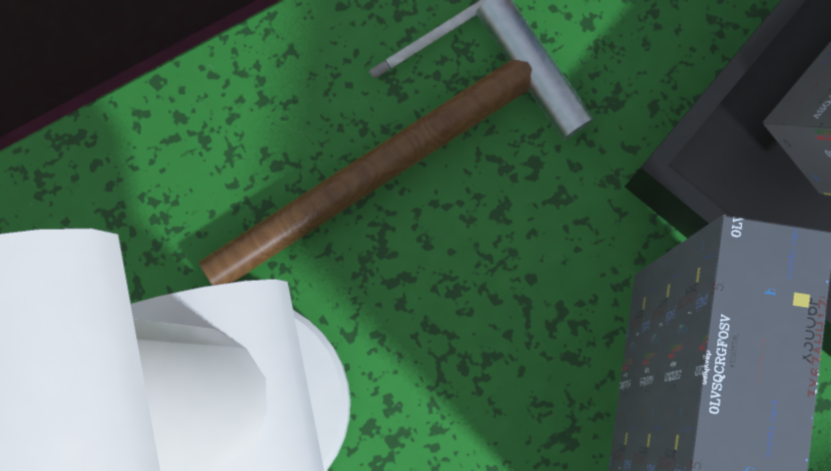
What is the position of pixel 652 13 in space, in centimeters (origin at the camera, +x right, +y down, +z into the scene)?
(17.0, -15.9, 101.2)

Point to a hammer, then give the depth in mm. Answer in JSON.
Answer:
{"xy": [416, 142], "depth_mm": 973}

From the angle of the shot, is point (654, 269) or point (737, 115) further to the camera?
point (737, 115)

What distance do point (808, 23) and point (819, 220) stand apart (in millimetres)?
142

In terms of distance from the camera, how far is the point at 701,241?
75.2cm

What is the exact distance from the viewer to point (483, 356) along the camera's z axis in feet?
3.213

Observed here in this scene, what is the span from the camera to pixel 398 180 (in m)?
0.996

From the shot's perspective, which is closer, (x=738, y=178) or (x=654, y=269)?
(x=654, y=269)

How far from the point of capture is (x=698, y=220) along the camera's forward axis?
0.929 meters

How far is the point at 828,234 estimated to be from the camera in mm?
704

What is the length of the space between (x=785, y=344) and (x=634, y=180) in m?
0.280

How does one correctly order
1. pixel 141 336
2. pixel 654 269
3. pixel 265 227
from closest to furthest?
pixel 141 336 < pixel 654 269 < pixel 265 227

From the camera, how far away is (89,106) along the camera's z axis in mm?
1003

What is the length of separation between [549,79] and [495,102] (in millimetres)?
40

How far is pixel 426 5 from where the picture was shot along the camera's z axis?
1.013 metres

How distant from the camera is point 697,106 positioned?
3.039ft

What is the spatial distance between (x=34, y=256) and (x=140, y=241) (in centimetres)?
48.8

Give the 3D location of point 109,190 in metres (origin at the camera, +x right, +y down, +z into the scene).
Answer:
(-0.216, -0.031, 0.994)
